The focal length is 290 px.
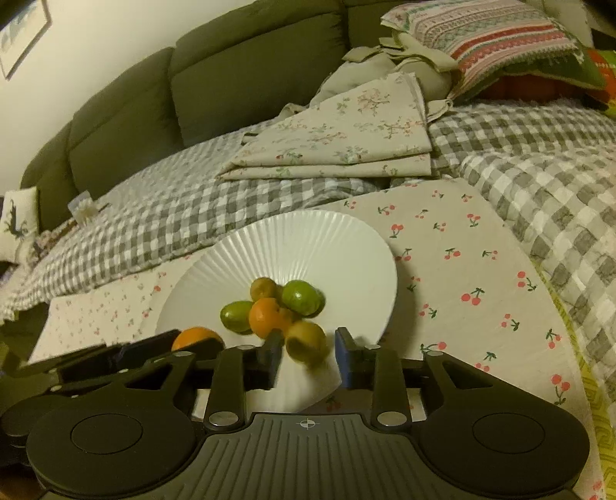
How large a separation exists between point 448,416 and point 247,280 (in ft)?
0.81

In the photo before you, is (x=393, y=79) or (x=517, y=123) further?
(x=393, y=79)

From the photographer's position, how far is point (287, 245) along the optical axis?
28.4 centimetres

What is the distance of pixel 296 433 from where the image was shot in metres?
0.05

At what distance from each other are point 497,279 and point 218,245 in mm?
266

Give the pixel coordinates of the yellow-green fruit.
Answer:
(306, 341)

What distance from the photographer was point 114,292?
0.39m

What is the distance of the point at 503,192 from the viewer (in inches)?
8.35

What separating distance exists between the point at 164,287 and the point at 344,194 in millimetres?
258

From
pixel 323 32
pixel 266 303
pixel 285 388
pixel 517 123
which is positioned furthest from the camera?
pixel 323 32

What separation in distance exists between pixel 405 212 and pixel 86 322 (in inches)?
19.50

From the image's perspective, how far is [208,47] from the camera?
0.67 meters

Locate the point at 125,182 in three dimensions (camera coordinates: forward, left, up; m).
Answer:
(0.779, 0.602, 0.277)

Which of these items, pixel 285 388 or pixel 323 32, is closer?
pixel 285 388

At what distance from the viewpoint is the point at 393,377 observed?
76 millimetres

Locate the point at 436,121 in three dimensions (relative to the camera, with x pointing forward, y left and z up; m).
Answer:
(0.339, -0.179, 0.204)

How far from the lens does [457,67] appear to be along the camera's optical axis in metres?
0.32

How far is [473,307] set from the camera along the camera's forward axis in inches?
6.96
